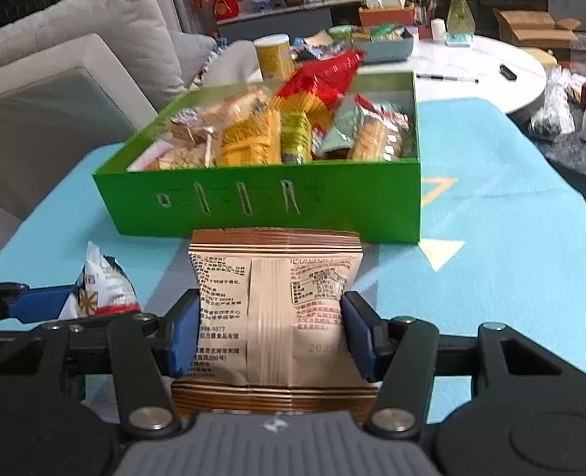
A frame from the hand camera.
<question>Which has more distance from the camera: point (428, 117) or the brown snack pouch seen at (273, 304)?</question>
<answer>point (428, 117)</answer>
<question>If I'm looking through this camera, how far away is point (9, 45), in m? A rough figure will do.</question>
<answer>0.51 metres</answer>
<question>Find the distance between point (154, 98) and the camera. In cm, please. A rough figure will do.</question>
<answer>64 centimetres</answer>
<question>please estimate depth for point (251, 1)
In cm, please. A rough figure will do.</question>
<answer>219 centimetres</answer>
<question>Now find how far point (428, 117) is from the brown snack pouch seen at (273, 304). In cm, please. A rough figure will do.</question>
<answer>40 centimetres</answer>
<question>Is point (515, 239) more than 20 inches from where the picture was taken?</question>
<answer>no</answer>
